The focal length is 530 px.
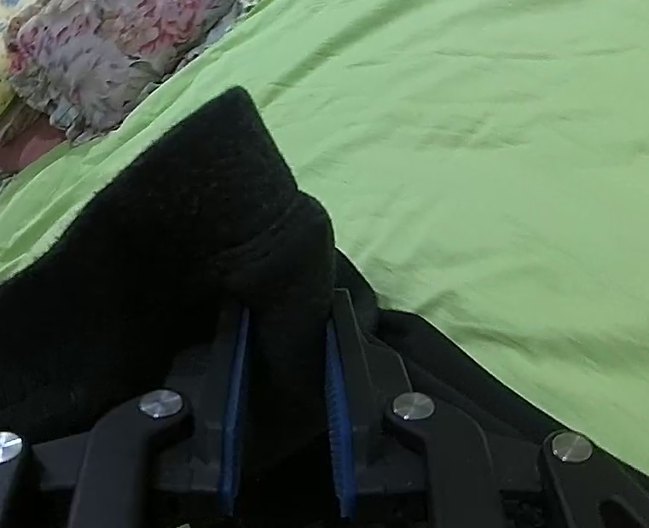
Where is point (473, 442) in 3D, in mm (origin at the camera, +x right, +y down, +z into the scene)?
(23, 28, 77)

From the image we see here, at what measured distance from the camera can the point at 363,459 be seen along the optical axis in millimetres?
78

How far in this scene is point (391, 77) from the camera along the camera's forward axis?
1.150 ft

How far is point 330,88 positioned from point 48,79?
0.512 m

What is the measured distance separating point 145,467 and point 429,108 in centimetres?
28.6

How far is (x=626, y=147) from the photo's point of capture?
0.209 meters

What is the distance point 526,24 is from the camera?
0.289 meters

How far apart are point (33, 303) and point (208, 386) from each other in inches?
2.01

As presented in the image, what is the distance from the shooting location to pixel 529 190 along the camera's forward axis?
23.6 centimetres

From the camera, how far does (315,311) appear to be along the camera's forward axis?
121 millimetres

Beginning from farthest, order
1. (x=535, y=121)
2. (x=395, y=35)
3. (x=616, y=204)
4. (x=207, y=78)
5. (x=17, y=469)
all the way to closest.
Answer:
(x=207, y=78)
(x=395, y=35)
(x=535, y=121)
(x=616, y=204)
(x=17, y=469)

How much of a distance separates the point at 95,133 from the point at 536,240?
0.691 meters

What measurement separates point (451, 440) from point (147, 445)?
4.6 centimetres

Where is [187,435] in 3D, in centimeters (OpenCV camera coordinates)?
(-2.2, 2.8, 8.0)

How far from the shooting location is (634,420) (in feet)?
0.475

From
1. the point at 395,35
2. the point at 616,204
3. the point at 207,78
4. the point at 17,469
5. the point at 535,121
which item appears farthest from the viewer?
the point at 207,78

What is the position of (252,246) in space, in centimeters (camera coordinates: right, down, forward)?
(-1.6, -0.4, 11.8)

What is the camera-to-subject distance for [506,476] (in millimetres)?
75

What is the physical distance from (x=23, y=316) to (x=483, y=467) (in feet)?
0.333

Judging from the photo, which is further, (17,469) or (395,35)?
(395,35)

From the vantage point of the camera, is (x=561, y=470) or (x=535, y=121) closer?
(x=561, y=470)

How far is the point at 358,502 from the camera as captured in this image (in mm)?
73

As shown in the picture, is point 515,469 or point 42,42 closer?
point 515,469
